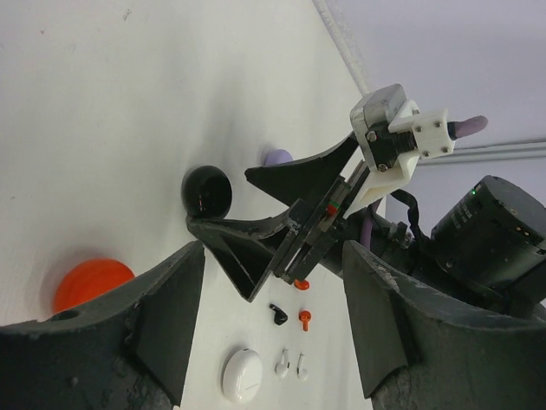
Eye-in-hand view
Work out whether the surface at <181, 203> or the earbuds at <304, 318> is the more distant one.
earbuds at <304, 318>
Which is nearer to the camera, would you say: the white case at <243, 375> or the surface at <147, 25>?
surface at <147, 25>
What's the distance to the surface at <428, 315> from the camera position? I need it in centimeters.
7.2
Please identify which of the surface at <13, 142> and the surface at <160, 243> is nearest the camera.
surface at <13, 142>
Estimate the camera's range to the surface at <22, 142>. I need it in centimeters.
17.8
